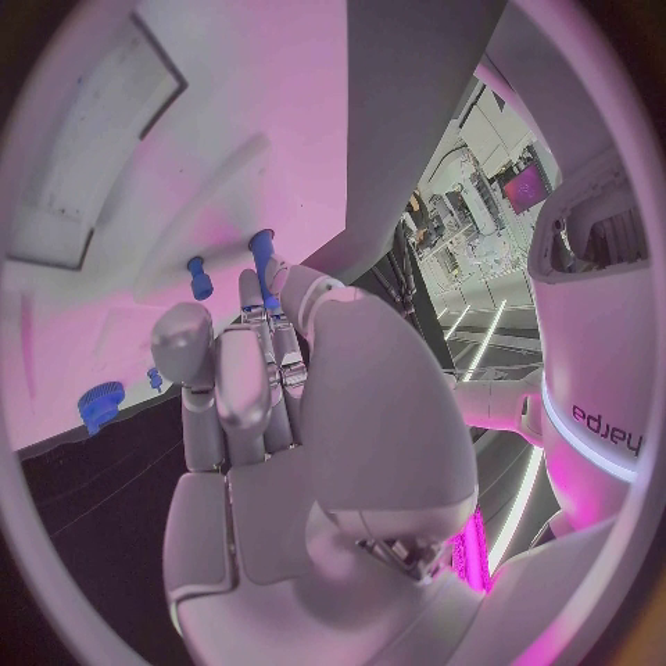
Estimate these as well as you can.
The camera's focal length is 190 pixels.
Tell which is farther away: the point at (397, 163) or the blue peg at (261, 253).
The point at (397, 163)
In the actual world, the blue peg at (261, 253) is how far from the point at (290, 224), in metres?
0.04 m
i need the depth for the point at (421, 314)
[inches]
51 in
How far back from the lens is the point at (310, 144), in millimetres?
88 mm
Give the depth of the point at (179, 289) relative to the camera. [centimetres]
11 cm
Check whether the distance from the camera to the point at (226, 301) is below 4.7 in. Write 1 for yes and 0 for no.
0
